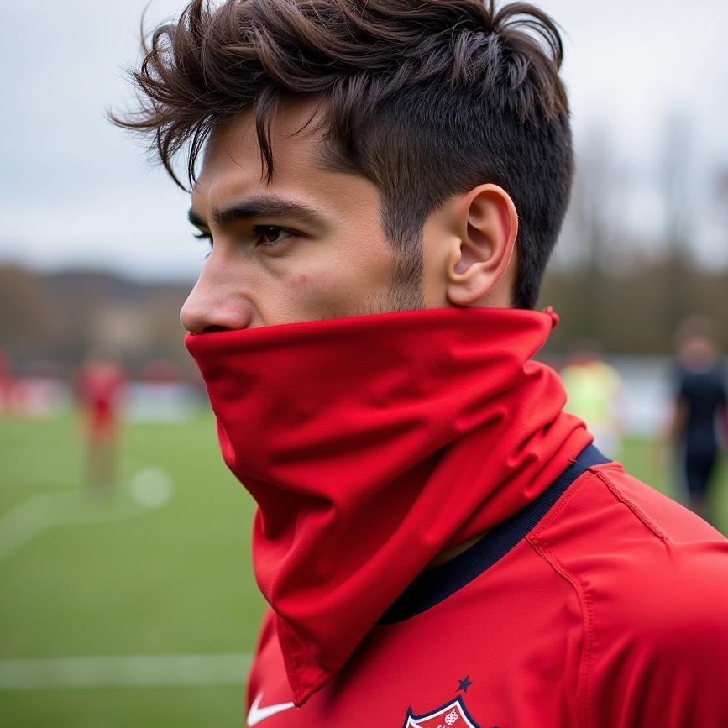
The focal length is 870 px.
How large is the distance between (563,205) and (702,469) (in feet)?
28.0

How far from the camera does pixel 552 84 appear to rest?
169 centimetres

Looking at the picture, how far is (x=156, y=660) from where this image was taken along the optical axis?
702 centimetres

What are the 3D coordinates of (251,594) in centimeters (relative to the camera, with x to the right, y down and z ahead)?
(-116, 237, 903)

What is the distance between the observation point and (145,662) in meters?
6.97

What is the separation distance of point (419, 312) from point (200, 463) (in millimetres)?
20271

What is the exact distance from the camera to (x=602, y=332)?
42320mm

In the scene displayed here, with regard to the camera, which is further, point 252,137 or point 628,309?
point 628,309

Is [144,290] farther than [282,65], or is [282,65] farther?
[144,290]

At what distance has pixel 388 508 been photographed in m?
1.45

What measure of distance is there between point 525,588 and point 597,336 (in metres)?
42.6

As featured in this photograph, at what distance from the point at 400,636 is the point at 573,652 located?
0.33m

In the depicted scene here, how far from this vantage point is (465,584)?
1.42 m

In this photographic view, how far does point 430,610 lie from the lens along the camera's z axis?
1434 mm

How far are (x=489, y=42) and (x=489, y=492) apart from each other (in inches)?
33.2

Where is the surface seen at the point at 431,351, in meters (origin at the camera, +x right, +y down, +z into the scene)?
(0.11, -0.02, 1.44)

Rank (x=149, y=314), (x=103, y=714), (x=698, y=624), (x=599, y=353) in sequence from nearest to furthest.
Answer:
(x=698, y=624), (x=103, y=714), (x=599, y=353), (x=149, y=314)

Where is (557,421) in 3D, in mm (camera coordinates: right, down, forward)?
(341, 102, 1527)

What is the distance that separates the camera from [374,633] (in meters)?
1.49

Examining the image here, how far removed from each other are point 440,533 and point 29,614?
809 centimetres

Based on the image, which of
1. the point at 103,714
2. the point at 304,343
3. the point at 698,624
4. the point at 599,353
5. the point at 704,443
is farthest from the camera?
the point at 599,353

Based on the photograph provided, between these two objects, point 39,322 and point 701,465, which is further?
point 39,322

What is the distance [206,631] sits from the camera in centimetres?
775
